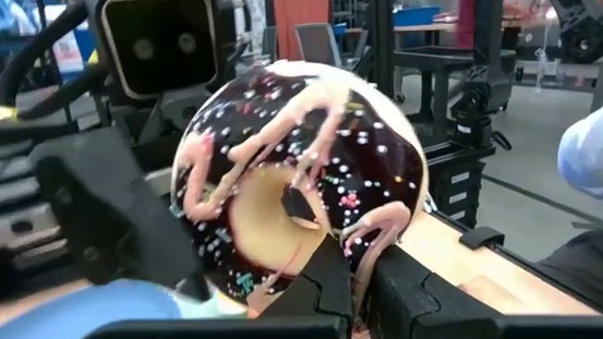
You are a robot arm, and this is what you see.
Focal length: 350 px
(1) Estimate depth: point (477,75).
Solution: 66.3 centimetres, roughly.
(2) Along the viewing direction, how far away is point (131,188)?
Solution: It's about 13.9 centimetres away.
(3) How much deeper does point (330,123) sit in the image than point (558,337)?
Solution: Looks like 6.0 centimetres.
(4) Find the distance between point (286,138) and the camera.
Solution: Looks like 9.6 centimetres.
(5) Find the distance between point (382,225) and the camera.
Solution: That's 8.7 centimetres.
(6) Give the depth of point (269,85) relative to the camera.
Solution: Maybe 10.5 centimetres.
